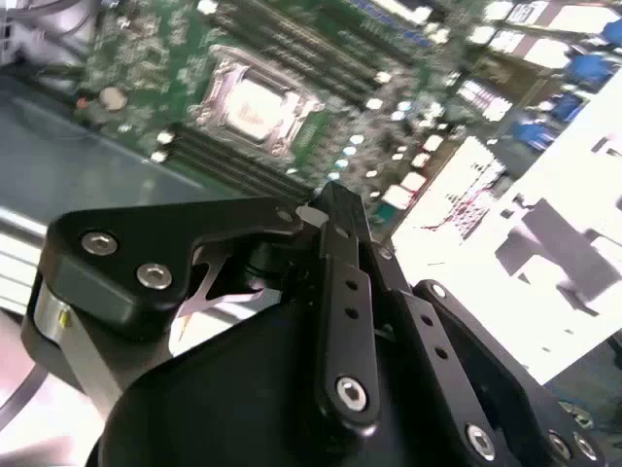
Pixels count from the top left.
straight-line distance the black linkage bars @ x=345, y=291 to pixel x=368, y=197:
30.0 centimeters
straight-line distance pixel x=114, y=376 to pixel x=429, y=215:
28.2 centimeters
straight-line distance pixel x=61, y=47 to pixel x=228, y=402:
38.9 centimeters
